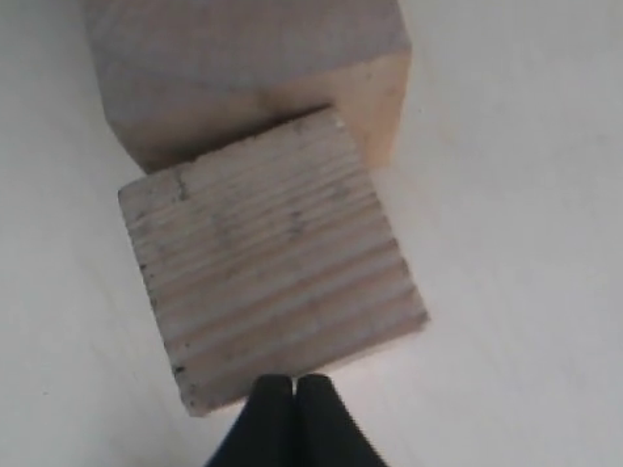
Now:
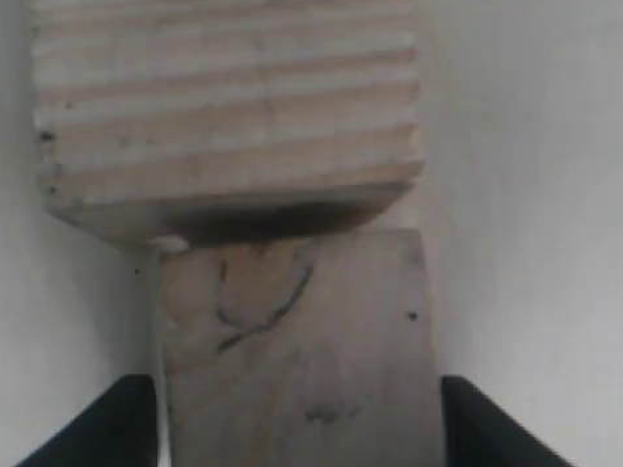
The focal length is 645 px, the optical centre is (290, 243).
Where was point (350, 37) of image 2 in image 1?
[349, 245]
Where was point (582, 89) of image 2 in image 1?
[552, 206]
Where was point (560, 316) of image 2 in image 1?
[576, 391]
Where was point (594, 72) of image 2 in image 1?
[558, 191]
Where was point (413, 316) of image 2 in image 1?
moved
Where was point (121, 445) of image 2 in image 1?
on the gripper
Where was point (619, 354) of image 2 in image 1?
out of view
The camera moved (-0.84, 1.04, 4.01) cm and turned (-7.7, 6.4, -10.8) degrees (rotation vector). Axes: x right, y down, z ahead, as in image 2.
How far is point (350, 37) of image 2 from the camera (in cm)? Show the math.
In image 1: (349, 245)
Lens distortion: small
Without the rotation = (349, 245) rotated by (7.7, -6.4, 10.8) degrees = (284, 163)
Disparity in y = 163 − 37 = 126 px
Pixels from centre = 163 − 243 = -80 px
Depth = (focal length × move down − pixels from centre × move ahead) ÷ disparity = (645 × 1.04 − (-80) × 4.01) ÷ 126 = (670.8 − (-320.8)) ÷ 126 = 991.6 ÷ 126 = 7.9 cm
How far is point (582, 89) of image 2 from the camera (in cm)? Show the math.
In image 1: (552, 206)
Lens distortion: small
Without the rotation = (552, 206) rotated by (7.7, -6.4, 10.8) degrees = (484, 164)
Disparity in x = 484 − 582 = -98 px
Pixels from centre = 484 − 290 = 194 px
Depth = (focal length × move right − pixels from centre × move ahead) ÷ disparity = (645 × (-0.84) − 194 × 4.01) ÷ (-98) = (-541.8 − 777.94) ÷ (-98) = -1319.74 ÷ (-98) = 13.5 cm
